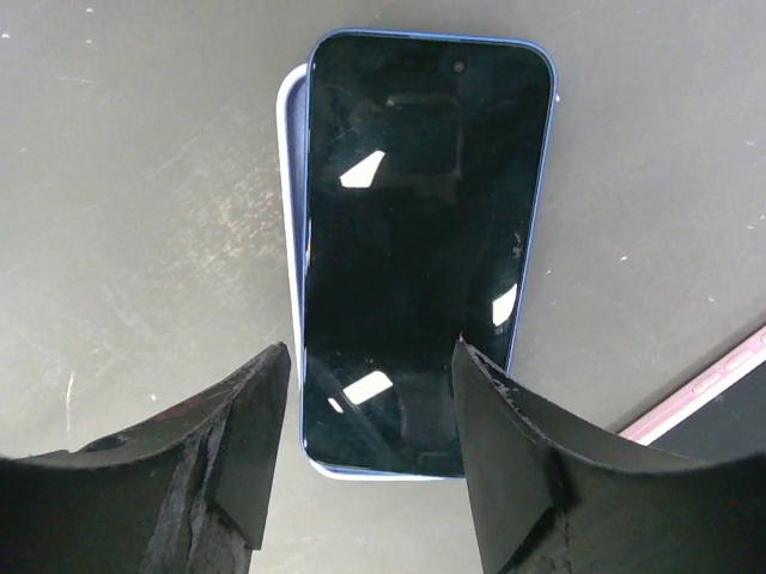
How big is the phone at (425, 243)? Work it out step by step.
True size ≈ 14.6 cm
Edges: (418, 477), (433, 33)
Apparent size = √((433 − 418)² + (477 − 33)²) = 444 px
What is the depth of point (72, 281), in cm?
17.1
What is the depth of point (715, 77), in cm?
15.2
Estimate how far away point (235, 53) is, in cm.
14.9
